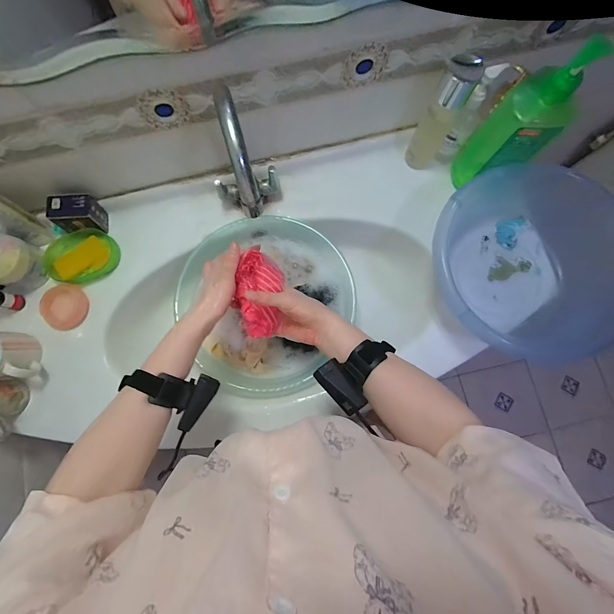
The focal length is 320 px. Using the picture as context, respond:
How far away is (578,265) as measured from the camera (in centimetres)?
119.4

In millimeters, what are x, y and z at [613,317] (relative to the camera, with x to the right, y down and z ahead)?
(1119, 38, 1191)

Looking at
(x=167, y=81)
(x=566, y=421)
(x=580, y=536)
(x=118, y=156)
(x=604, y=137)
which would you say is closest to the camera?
(x=580, y=536)

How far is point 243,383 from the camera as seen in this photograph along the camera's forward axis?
0.58 meters

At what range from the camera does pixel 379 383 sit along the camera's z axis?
0.39 m

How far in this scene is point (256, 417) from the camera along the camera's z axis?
21.77 inches

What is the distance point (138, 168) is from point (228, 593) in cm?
65.8

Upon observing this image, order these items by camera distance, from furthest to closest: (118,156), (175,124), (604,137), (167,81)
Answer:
(604,137), (118,156), (175,124), (167,81)

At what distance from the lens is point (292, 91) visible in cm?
47.4

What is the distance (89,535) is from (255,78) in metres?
0.55

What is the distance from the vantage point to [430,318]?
23.06 inches

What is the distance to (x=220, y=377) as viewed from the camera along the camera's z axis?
1.970 ft

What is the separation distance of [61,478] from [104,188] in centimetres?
49.7

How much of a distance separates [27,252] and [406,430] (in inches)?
25.50

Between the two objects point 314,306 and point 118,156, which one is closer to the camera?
point 314,306

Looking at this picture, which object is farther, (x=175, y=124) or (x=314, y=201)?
(x=314, y=201)

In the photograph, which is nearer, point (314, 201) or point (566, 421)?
point (314, 201)

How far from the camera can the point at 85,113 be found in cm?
42.1

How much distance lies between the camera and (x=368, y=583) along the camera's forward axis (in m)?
0.18

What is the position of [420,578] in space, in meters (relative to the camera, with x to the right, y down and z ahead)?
(0.067, 0.160, 0.190)

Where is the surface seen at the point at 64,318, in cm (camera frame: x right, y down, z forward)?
(-43.1, 2.1, 54.7)

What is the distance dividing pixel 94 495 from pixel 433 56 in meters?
0.70

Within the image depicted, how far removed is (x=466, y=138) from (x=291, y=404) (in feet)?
1.85
